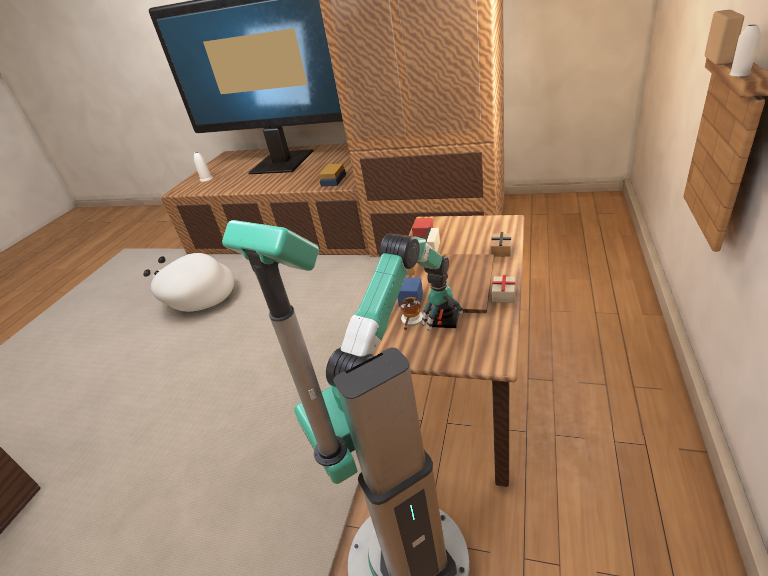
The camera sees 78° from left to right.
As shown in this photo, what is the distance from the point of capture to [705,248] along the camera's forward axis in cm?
229.7

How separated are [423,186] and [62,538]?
2.814 metres

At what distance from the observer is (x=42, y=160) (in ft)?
18.128

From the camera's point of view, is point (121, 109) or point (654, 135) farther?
point (121, 109)

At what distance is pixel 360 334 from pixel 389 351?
5.66 inches

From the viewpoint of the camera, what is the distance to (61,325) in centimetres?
367.9

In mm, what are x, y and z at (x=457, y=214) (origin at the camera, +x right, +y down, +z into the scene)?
(527, -527, 3379)

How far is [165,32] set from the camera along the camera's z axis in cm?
376.7

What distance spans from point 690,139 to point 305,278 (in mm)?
2649

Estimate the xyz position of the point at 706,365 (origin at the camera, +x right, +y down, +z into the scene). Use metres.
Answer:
(1.535, 0.369, 2.244)

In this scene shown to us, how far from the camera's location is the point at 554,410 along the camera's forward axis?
2372mm

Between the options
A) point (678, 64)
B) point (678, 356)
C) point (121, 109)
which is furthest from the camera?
point (121, 109)

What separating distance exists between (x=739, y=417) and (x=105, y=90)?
19.096ft

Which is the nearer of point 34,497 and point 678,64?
point 34,497

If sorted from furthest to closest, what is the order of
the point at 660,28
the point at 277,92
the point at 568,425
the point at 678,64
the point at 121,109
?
1. the point at 121,109
2. the point at 277,92
3. the point at 660,28
4. the point at 678,64
5. the point at 568,425

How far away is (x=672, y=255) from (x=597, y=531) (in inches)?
68.29

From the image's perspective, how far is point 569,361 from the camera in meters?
2.620

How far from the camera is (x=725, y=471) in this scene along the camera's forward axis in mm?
1892

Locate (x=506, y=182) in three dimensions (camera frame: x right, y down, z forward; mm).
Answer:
(1137, -979, 4376)

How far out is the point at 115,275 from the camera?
422.0 centimetres

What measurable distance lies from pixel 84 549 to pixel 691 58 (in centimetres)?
391.1

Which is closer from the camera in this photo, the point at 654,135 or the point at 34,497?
the point at 34,497

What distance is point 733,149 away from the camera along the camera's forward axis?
68.62 inches
